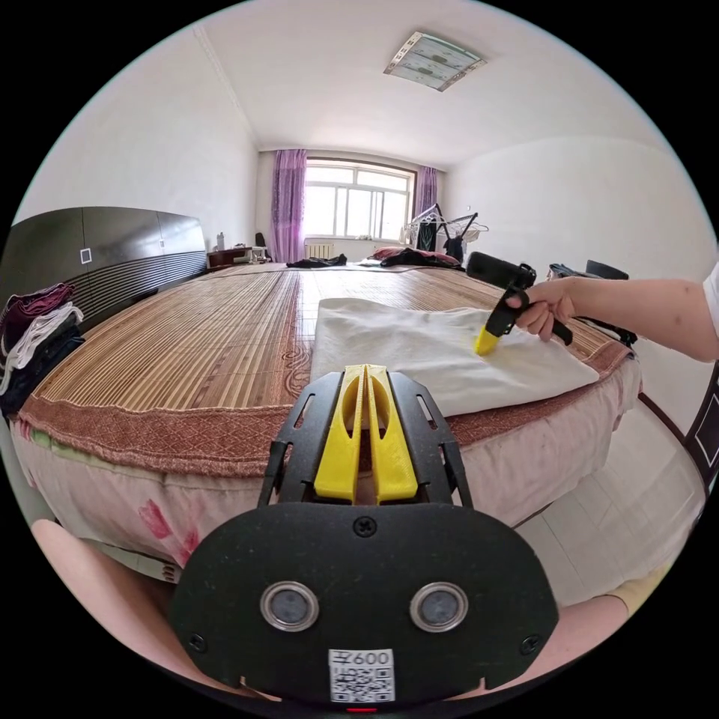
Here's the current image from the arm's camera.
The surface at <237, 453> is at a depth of 17.7 cm.
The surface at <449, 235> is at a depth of 356.1 cm.
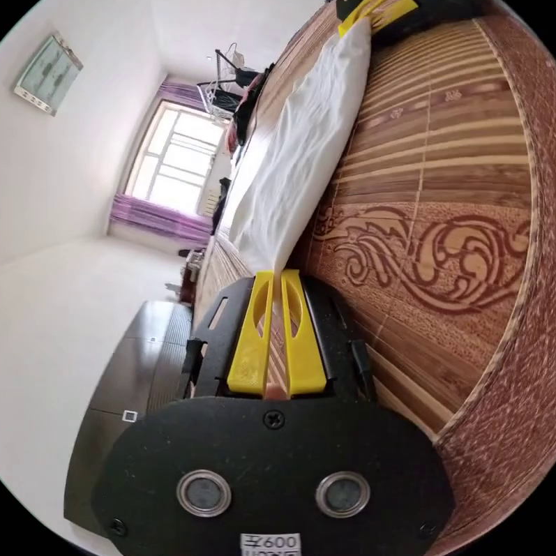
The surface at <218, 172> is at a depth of 485.6 cm.
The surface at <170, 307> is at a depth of 275.8 cm.
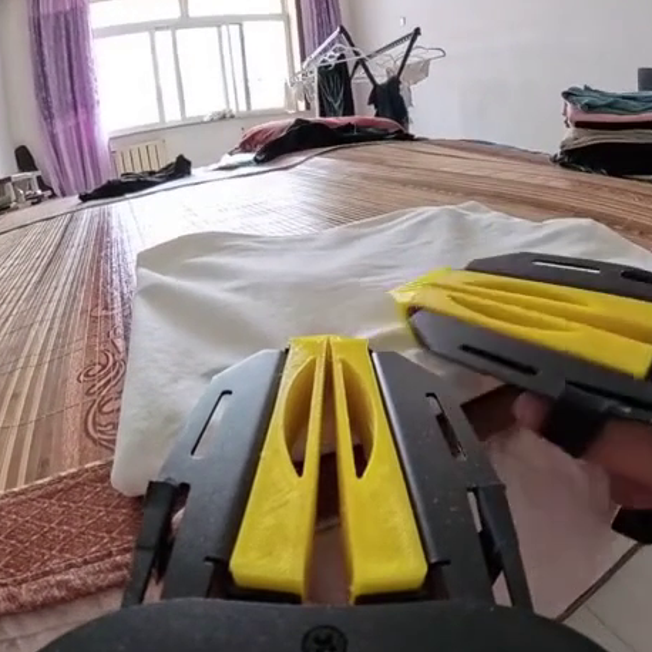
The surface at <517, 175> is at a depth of 96.7 cm.
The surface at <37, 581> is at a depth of 14.9 cm.
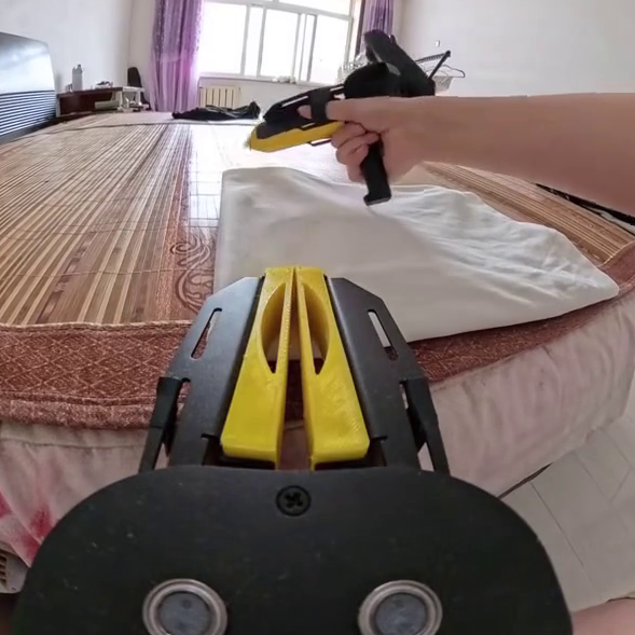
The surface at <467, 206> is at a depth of 54.6 cm.
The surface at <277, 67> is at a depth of 430.5 cm.
